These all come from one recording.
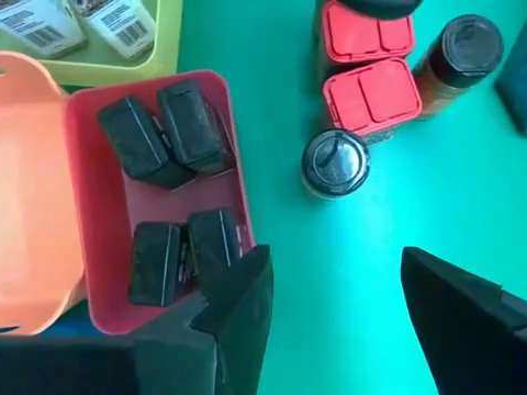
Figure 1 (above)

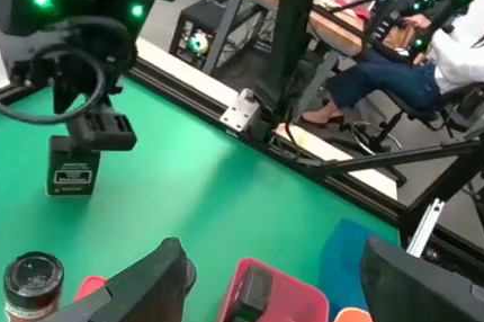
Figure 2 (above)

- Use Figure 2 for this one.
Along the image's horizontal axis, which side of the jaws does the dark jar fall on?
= left
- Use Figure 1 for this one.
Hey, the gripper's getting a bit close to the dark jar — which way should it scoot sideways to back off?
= left
